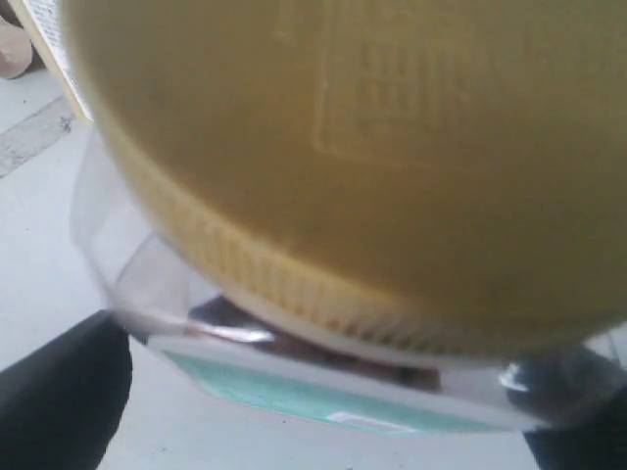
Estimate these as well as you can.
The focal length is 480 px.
What's the camera's distance to point <26, 152>? Answer: 222 millimetres
I want to know how far point <167, 440> is from the camera. Answer: 174 millimetres
How far is point <576, 426> located from point <26, 152>? Answer: 232 millimetres
